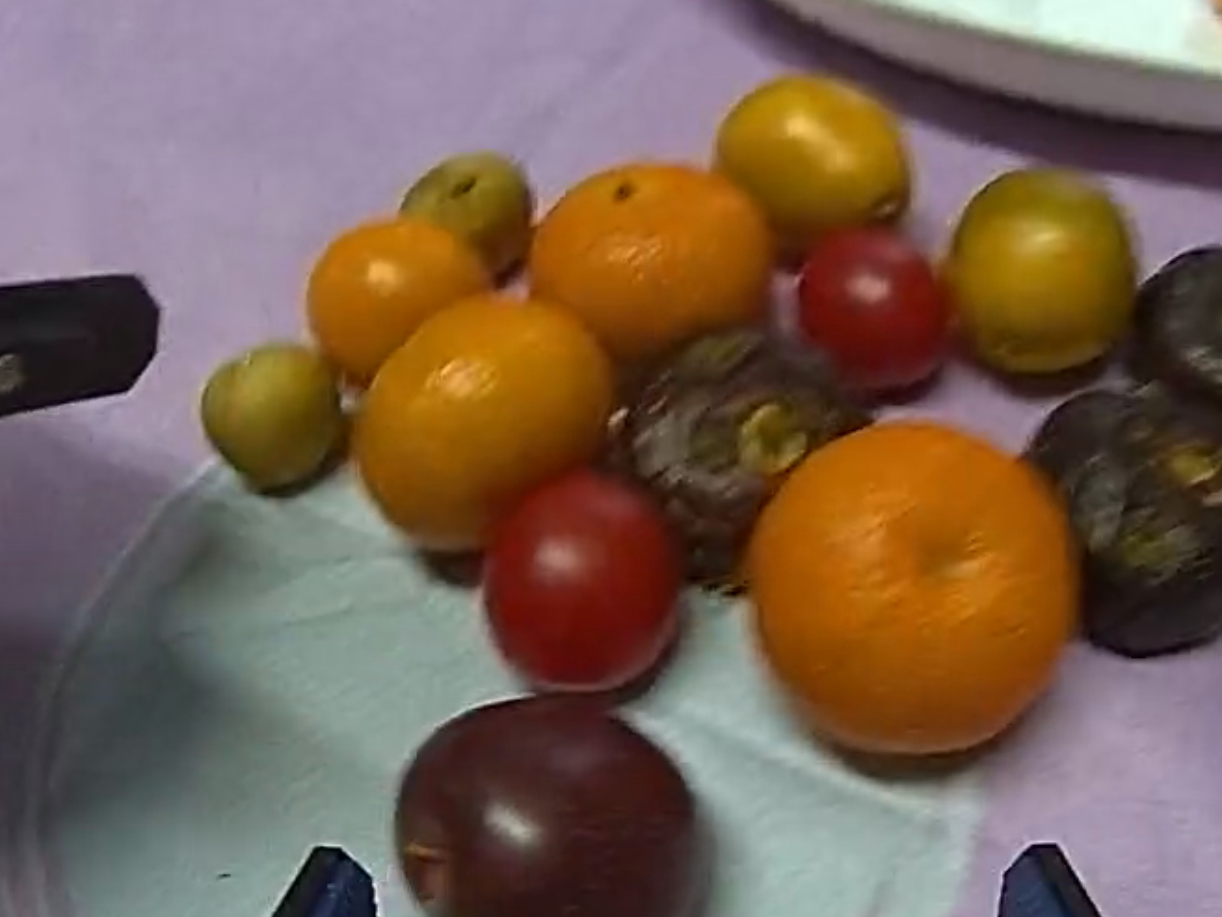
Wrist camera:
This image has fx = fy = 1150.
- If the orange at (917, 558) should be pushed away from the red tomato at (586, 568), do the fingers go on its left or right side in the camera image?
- left
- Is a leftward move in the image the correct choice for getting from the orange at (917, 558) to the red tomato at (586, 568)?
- yes
